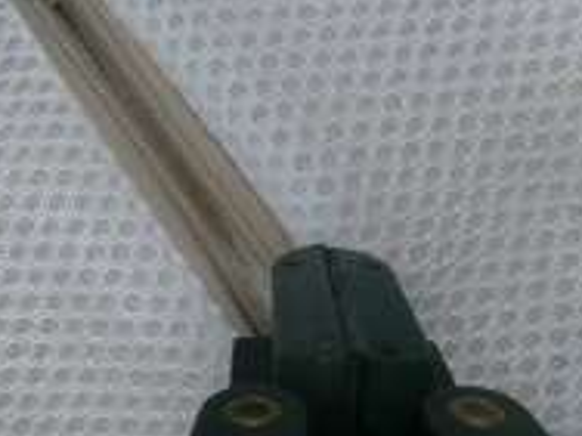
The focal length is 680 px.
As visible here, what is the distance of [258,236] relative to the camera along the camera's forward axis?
0.11 m

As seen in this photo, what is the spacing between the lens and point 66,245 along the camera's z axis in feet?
0.38

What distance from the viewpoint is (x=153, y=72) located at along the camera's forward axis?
122 mm

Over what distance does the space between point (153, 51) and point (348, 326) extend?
0.07 metres

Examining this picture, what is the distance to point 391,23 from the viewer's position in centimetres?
12.2

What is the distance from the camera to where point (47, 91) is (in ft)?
0.41

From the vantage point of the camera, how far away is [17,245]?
0.386 feet

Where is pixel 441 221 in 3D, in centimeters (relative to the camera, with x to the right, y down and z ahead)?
(2.5, 0.1, 11.5)

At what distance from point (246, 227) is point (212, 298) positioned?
1.6 cm

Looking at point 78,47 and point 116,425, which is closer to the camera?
point 116,425

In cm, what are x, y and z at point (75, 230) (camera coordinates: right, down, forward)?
(-3.8, 0.2, 11.8)

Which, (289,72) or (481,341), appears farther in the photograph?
(289,72)

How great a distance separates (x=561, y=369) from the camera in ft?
0.35

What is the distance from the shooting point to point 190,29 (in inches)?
4.87

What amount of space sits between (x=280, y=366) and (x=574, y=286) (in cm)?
5.9

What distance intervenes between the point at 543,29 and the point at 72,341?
9.8cm

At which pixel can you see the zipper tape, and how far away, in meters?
(156,156), 0.120 meters

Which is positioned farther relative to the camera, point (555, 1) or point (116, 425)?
point (555, 1)
